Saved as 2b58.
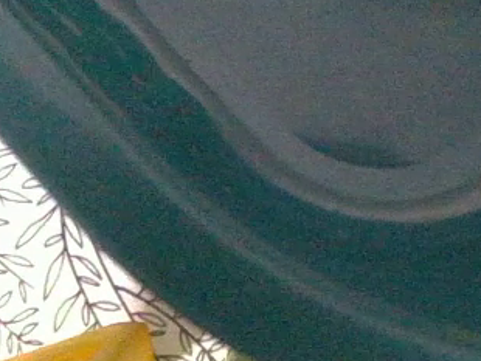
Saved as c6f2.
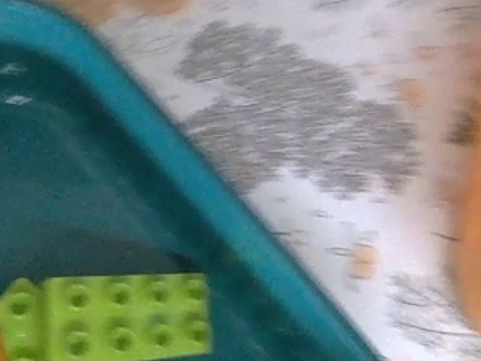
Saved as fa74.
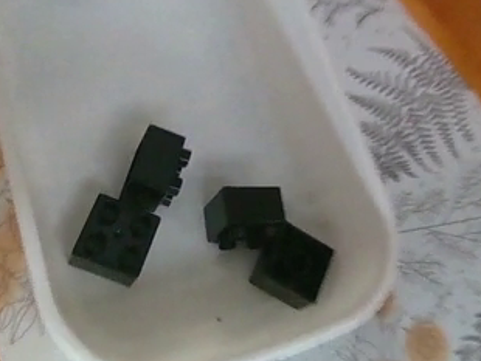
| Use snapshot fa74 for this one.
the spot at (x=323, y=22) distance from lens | 16 inches |
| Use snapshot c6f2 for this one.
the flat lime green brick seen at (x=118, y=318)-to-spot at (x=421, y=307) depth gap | 2 inches |
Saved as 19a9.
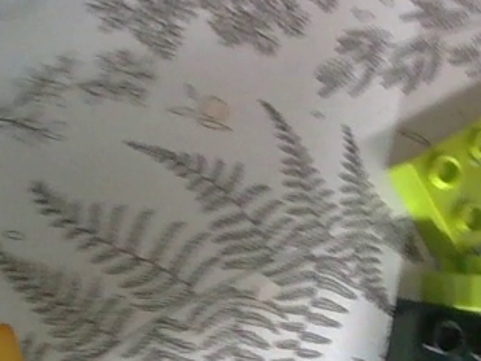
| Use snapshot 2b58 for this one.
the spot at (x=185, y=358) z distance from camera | 4 inches |
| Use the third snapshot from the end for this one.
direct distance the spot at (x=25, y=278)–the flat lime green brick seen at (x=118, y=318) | 2 inches |
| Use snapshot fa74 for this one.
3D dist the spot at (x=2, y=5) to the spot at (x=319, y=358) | 10 inches |
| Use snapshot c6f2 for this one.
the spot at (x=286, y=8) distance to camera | 12 inches |
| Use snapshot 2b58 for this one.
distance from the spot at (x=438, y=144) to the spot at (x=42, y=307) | 3 inches |
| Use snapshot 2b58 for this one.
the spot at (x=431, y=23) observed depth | 4 inches |
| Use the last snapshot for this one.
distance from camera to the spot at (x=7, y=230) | 7 inches |
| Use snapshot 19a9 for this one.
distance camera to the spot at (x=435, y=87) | 8 inches |
